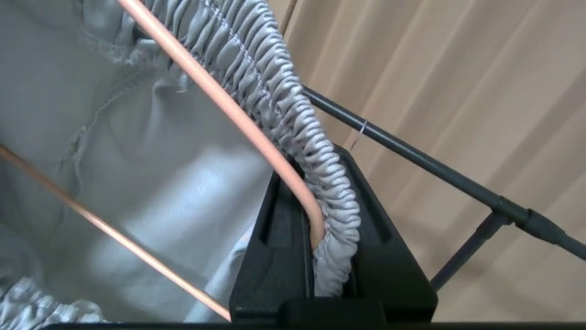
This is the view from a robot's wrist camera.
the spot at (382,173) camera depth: 776 millimeters.
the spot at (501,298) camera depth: 782 millimeters.
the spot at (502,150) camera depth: 648 millimeters.
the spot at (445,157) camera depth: 700 millimeters.
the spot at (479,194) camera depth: 430 millimeters.
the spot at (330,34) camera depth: 692 millimeters.
